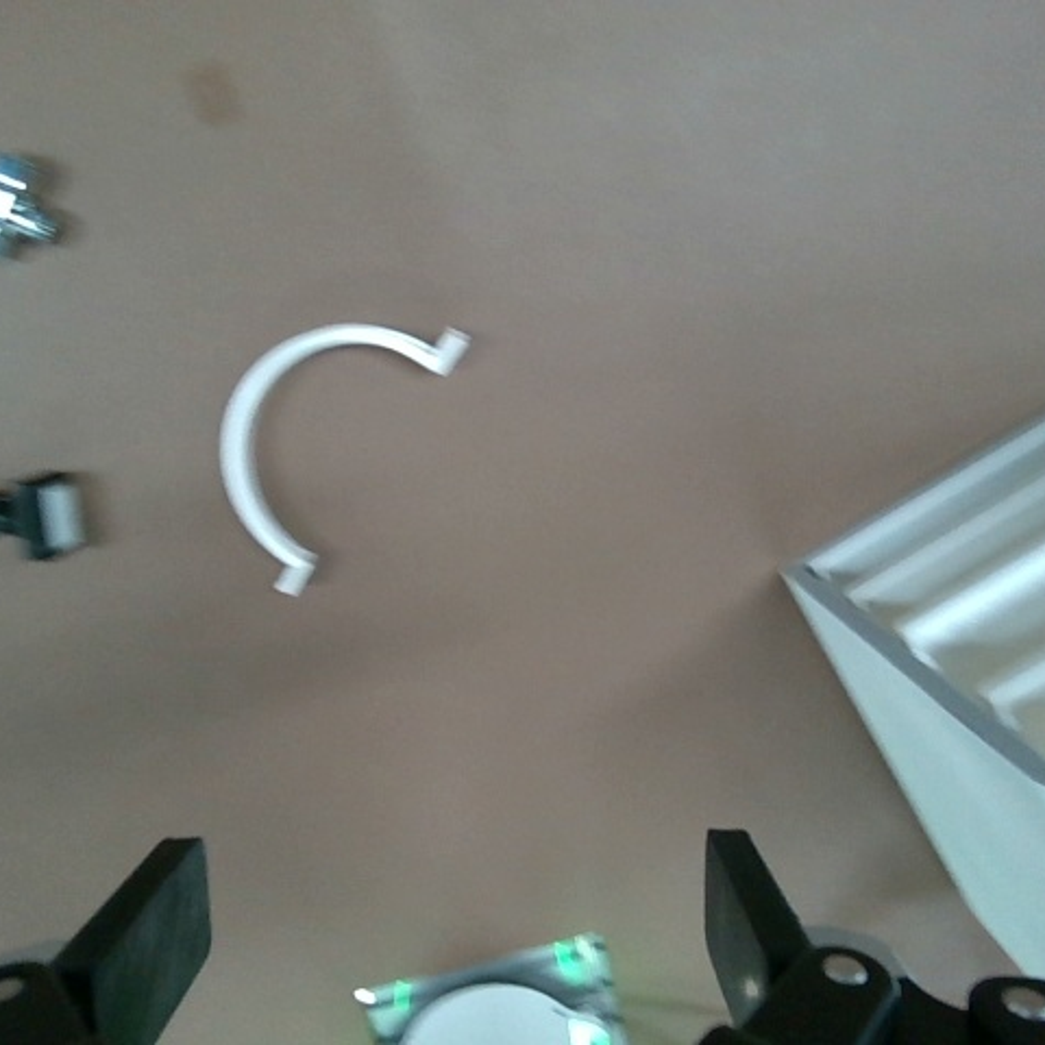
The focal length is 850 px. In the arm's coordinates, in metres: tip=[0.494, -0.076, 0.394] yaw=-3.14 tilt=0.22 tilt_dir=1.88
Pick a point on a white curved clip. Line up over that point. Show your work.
White curved clip: at (436, 358)
Going straight down, the gripper lands at: (455, 448)
Error right in the image ≈ -0.010 m
Error up in the image ≈ 0.060 m
Image right, in the arm's axes = (cos(yaw), sin(yaw)) = (cos(-3.14), sin(-3.14)) = (-1.000, -0.002)
Image up, in the arm's axes = (-sin(yaw), cos(yaw)) = (0.002, -1.000)
Move = error right × image right + error up × image up = -0.010 × (-1.000, -0.002) + 0.060 × (0.002, -1.000) = (0.010, -0.060) m
New position = tip + move = (0.494, -0.076) + (0.010, -0.060) = (0.504, -0.136) m
Length of the move = √(0.010² + (-0.060)²) = 0.061 m
Lined up before the move (within 0.02 m)? 0.061 ≥ 0.02, so no
